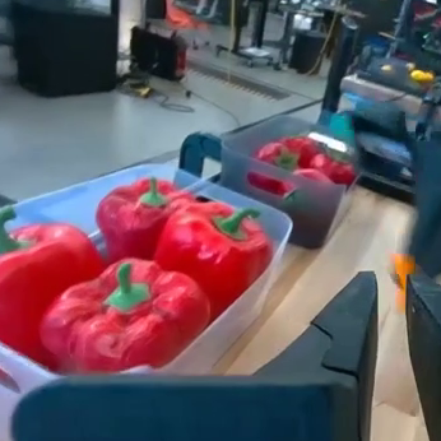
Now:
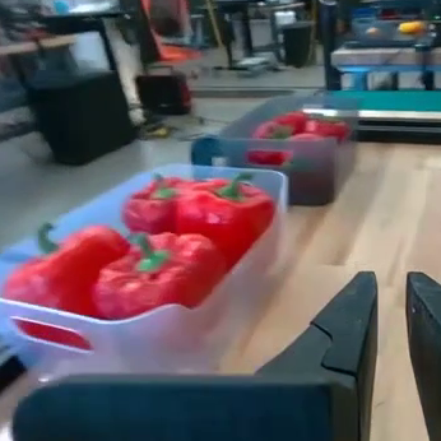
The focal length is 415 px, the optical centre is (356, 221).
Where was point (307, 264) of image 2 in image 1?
[283, 317]
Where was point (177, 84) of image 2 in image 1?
[175, 50]
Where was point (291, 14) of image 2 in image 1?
[308, 21]
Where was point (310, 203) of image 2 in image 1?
[298, 243]
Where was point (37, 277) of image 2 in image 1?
out of view
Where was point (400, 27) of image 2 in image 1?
[413, 73]
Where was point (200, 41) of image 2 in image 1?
[212, 15]
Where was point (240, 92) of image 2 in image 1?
[235, 78]
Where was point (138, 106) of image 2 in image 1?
[127, 57]
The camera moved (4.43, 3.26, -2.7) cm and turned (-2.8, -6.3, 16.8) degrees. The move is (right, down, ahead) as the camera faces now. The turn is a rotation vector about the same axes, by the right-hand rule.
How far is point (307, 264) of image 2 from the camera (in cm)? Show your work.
Match in image 1: (283, 317)
Lens distortion: small
With the camera's turn undone = (283, 317) rotated by (2.8, 6.3, -16.8) degrees = (356, 305)
Parallax in x = 356 - 307 = 49 px
Pixels from centre = 356 - 356 = 0 px
Depth = (focal length * move right - pixels from centre * move ahead) / parallax = (415 * 4.43 - 0 * (-2.7)) / 49 = (1838.45 - 0) / 49 = 1838.45 / 49 = 37.5 cm
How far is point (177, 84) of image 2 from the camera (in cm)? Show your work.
Match in image 1: (175, 50)
Lens distortion: small
With the camera's turn undone = (175, 50) rotated by (2.8, 6.3, -16.8) degrees = (181, 87)
Parallax in x = 181 - 177 = 4 px, too small to triangulate
Depth by eye ~ 390.8 cm
